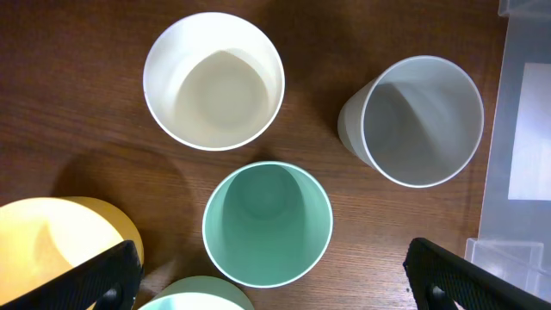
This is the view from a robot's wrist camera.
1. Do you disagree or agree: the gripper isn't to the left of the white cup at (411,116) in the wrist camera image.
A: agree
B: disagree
B
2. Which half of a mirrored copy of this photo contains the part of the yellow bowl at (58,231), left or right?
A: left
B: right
B
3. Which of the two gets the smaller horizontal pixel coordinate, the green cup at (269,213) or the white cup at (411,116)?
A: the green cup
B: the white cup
A
